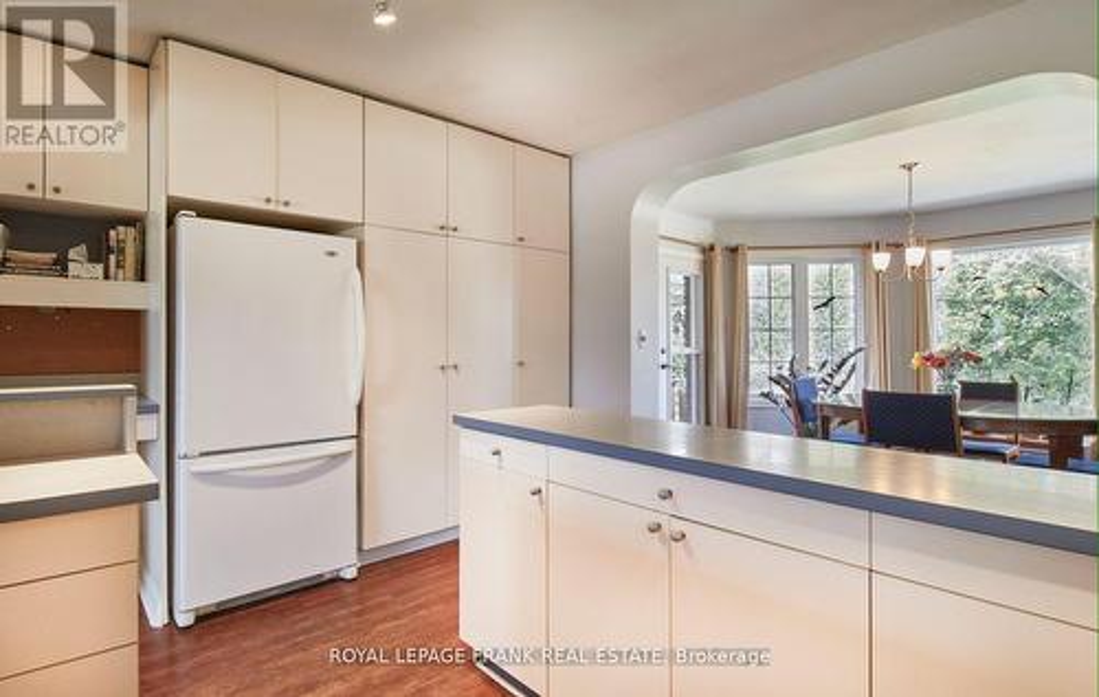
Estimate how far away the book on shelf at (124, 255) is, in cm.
260.0
